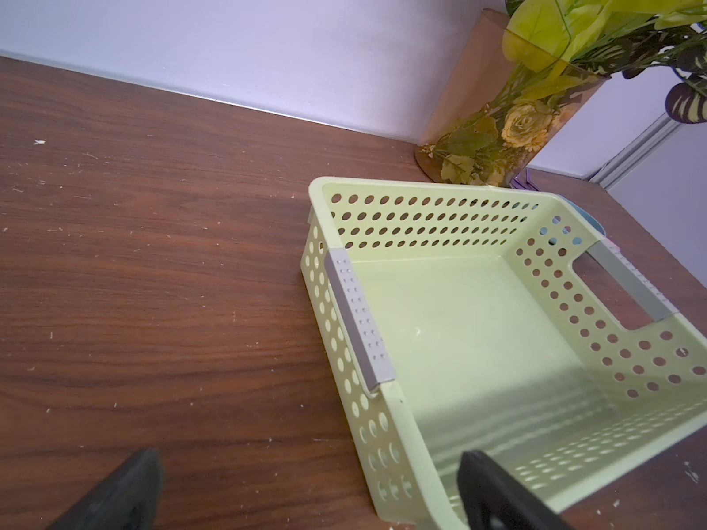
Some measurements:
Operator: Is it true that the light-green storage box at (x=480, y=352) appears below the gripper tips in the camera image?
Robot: No.
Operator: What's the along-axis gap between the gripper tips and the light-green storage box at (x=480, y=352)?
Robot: Roughly 15.9 centimetres.
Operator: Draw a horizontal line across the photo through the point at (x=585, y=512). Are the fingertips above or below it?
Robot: In the photo, the fingertips are above the point at (x=585, y=512).
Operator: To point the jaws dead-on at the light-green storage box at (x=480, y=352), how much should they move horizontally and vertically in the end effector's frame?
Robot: It's 15.7 centimetres right and 8.8 centimetres down in the gripper's frame.
